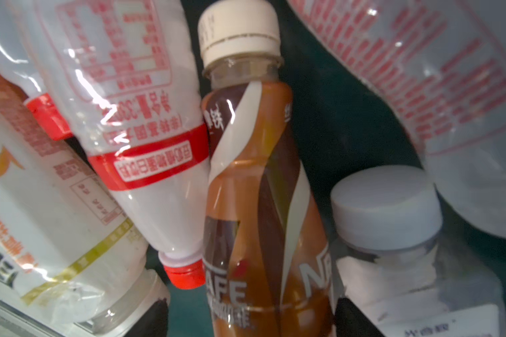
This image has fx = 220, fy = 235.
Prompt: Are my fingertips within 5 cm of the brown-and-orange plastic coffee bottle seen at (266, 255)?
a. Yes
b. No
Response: a

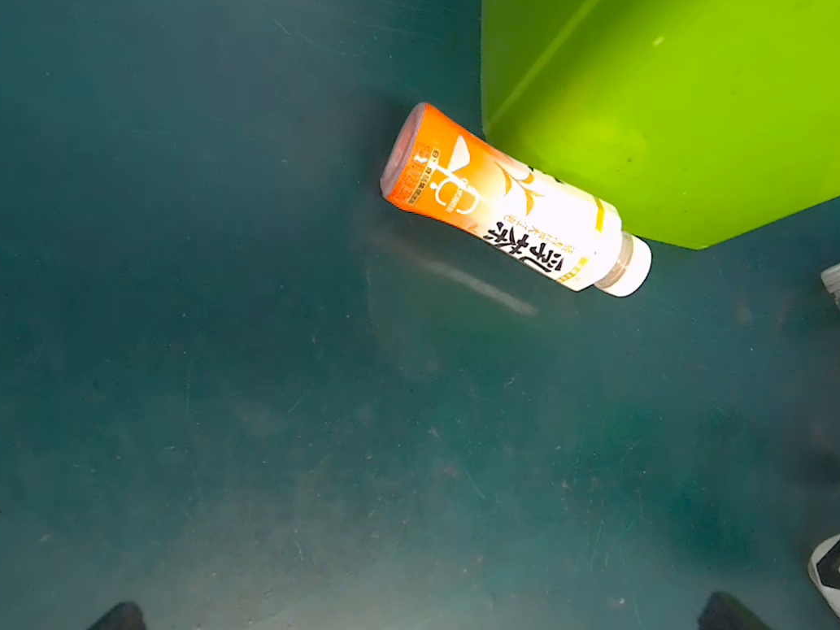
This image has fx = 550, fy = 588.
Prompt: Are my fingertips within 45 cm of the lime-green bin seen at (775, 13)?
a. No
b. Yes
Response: b

